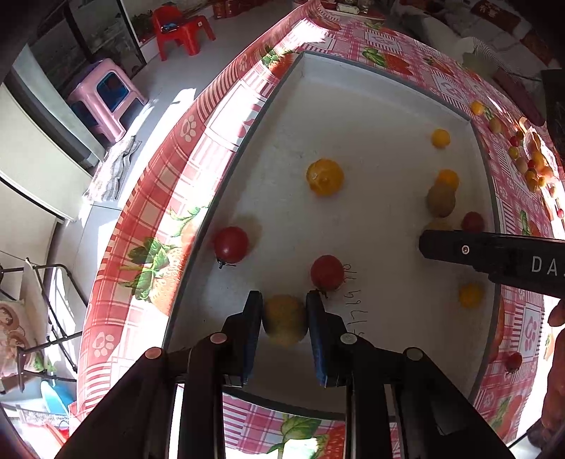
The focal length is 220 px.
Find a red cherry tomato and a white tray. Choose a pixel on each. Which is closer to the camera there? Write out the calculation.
Red cherry tomato: at (326, 271), depth ≈ 11.9 cm
White tray: at (336, 109), depth ≈ 17.7 cm
Depths: 11.9 < 17.7
Closer: red cherry tomato
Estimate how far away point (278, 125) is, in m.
0.166
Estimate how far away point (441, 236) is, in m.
0.114
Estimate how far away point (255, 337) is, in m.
0.089
